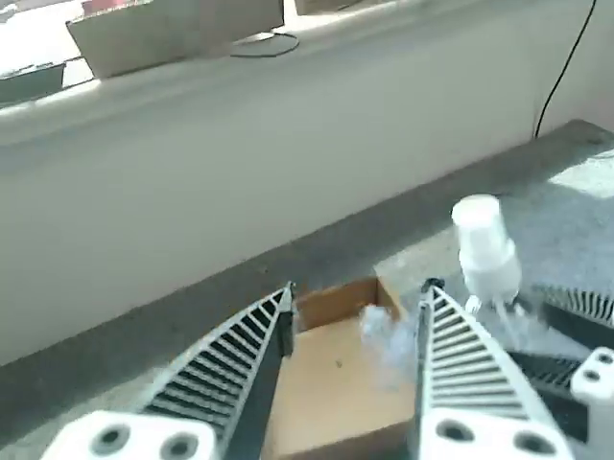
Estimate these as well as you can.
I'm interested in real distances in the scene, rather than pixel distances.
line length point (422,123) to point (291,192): 211 mm
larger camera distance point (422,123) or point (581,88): Point (581,88)
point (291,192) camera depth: 562 mm
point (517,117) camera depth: 678 mm
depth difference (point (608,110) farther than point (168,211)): 264 mm
